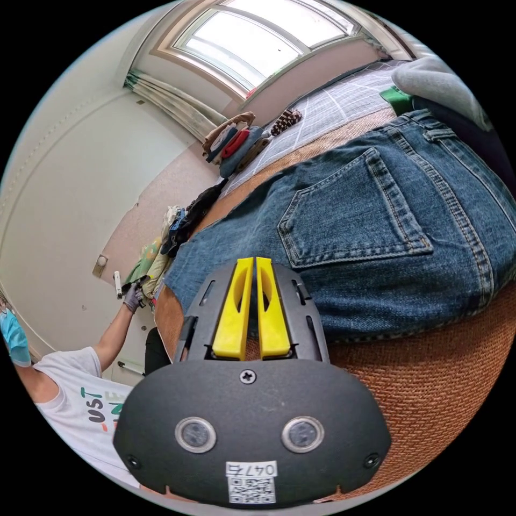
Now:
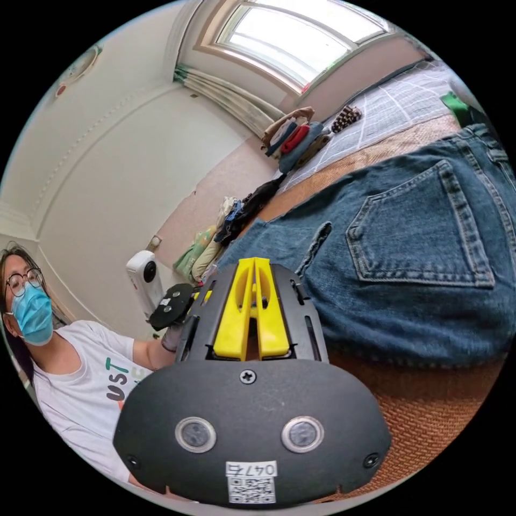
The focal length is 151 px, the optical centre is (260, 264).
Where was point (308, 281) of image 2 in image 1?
hidden
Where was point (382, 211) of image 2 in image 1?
[310, 203]
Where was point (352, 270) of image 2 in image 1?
[285, 261]
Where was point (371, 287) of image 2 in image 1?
[303, 273]
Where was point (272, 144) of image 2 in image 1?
[212, 150]
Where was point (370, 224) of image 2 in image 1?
[299, 216]
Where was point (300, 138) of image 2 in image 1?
[240, 143]
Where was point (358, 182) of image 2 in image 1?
[287, 177]
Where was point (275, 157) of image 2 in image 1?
[216, 162]
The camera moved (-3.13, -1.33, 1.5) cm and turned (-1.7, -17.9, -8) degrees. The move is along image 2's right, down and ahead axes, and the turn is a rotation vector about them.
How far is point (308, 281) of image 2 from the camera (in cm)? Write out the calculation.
Match in image 1: hidden, so can't triangulate
Estimated depth ≈ 31.7 cm
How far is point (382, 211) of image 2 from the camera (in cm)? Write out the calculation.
Match in image 1: (310, 203)
Lens distortion: too large to triangulate
Estimated depth ≈ 24.0 cm
